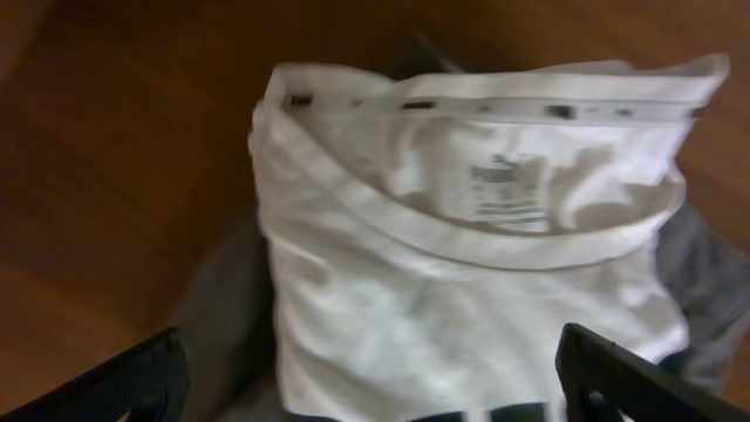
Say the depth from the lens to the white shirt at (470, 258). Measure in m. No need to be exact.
0.14 m
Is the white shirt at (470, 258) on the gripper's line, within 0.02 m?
no
